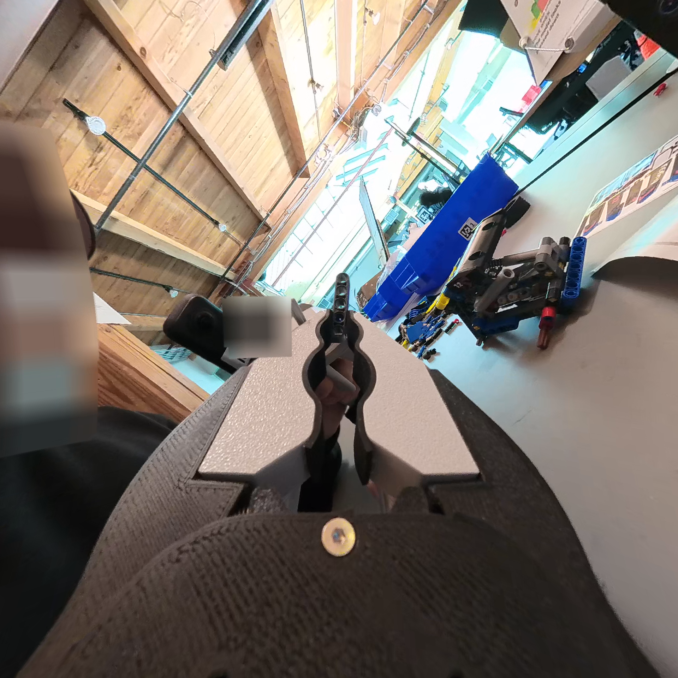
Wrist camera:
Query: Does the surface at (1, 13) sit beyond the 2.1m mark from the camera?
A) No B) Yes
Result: A)
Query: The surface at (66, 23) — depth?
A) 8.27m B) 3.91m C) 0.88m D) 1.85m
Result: D)
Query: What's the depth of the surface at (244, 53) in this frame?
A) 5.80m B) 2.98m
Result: B)
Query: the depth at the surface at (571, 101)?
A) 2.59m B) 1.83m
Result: B)
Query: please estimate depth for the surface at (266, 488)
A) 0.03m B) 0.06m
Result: B)
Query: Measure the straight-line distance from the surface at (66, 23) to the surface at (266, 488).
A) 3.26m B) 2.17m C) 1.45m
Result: A)
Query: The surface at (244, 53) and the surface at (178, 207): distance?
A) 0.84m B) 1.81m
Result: B)
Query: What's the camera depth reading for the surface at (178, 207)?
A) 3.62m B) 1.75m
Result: A)
